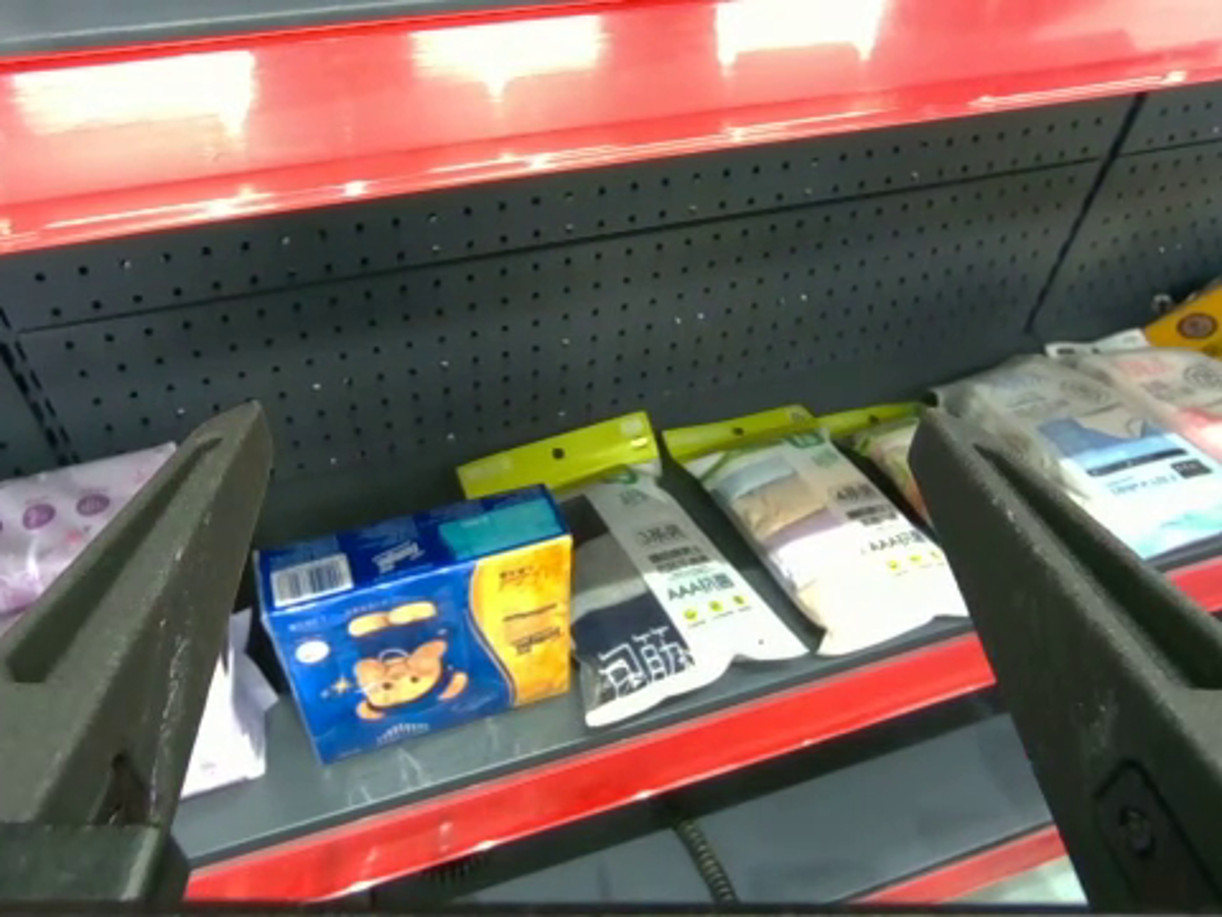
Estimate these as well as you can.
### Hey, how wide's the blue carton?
About 15.9 cm.

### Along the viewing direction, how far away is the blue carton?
Maybe 43.9 cm.

